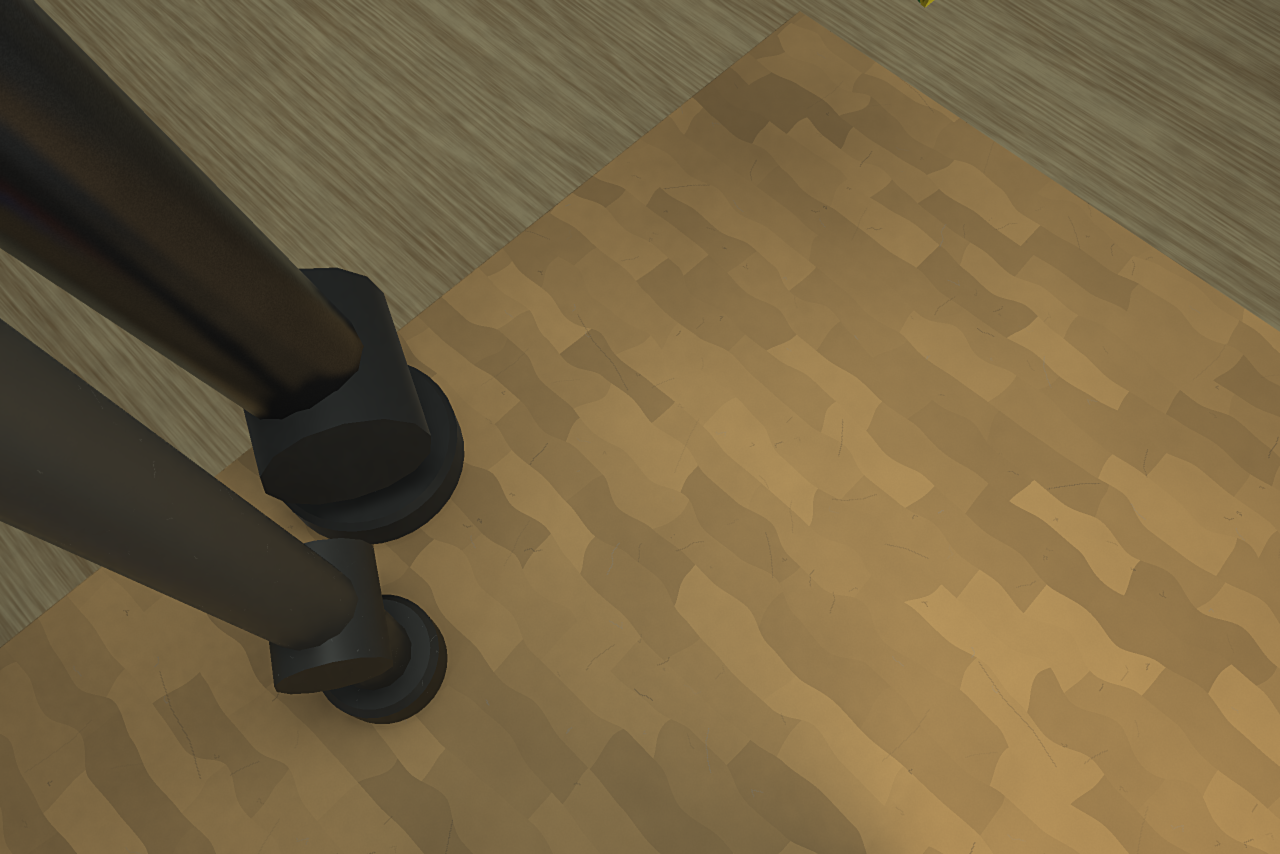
Q: What's the camera depth reading for the surface at column 282, row 239? Measure in centimeters. Answer in JSON.
A: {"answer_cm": 148.2}
Q: What's the camera depth reading for the surface at column 458, row 473? Measure in centimeters. Answer in JSON.
A: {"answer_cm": 58.4}
Q: What's the camera depth reading for the surface at column 390, row 636? Measure in centimeters. Answer in JSON.
A: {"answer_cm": 46.9}
Q: What's the camera depth reading for the surface at column 54, row 190? Measure in centimeters. Answer in JSON.
A: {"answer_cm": 29.0}
Q: What's the camera depth reading for the surface at column 787, row 262? Measure in centimeters. Answer in JSON.
A: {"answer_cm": 66.5}
Q: What's the camera depth reading for the surface at column 433, row 644? Measure in centimeters. Answer in JSON.
A: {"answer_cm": 51.7}
